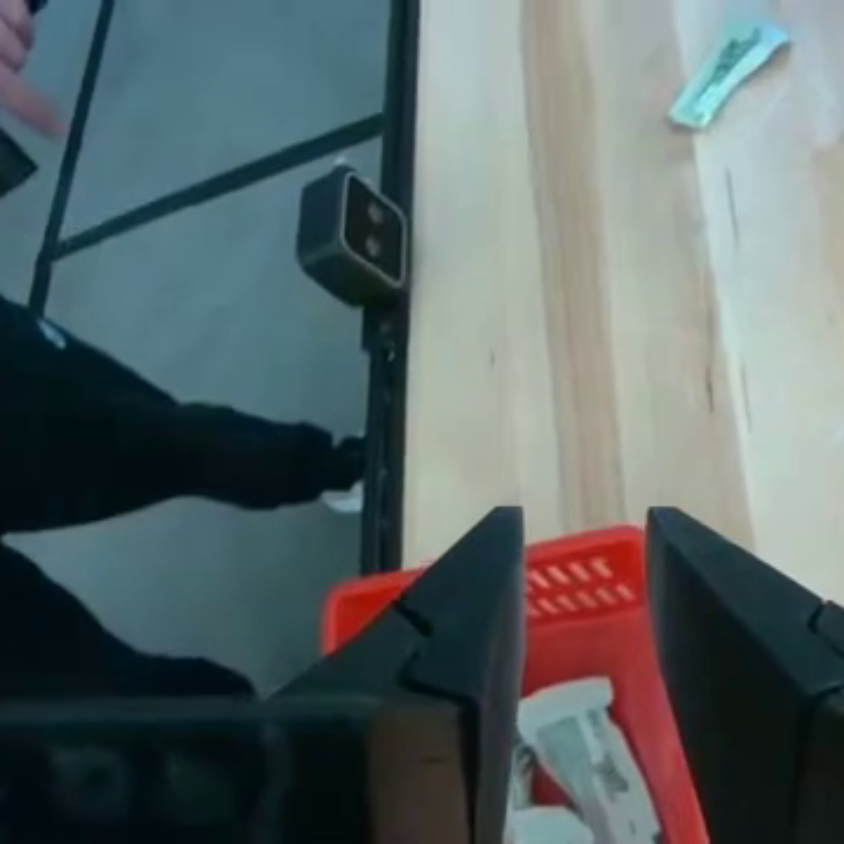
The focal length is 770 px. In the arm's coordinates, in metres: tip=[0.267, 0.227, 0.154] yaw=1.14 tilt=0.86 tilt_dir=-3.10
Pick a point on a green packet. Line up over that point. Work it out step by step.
Green packet: at (753, 38)
Spot straight below the gripper: (797, 645)
Offset right in the image ≈ 0.014 m, ignoring height (the point only appears left of the landing spot because of the viewpoint)
Offset up in the image ≈ 0.251 m
Image right, in the arm's axes = (cos(yaw), sin(yaw)) = (cos(1.14), sin(1.14)) = (0.418, 0.909)
Image up, in the arm's axes = (-sin(yaw), cos(yaw)) = (-0.909, 0.418)
Move = offset right × image right + offset up × image up = 0.014 × (0.418, 0.909) + 0.251 × (-0.909, 0.418) = (-0.222, 0.118) m
New position = tip + move = (0.267, 0.227) + (-0.222, 0.118) = (0.045, 0.345) m
Length of the move = √((-0.222)² + 0.118²) = 0.251 m
Lined up before moving (within 0.02 m)? 0.251 ≥ 0.02, so no
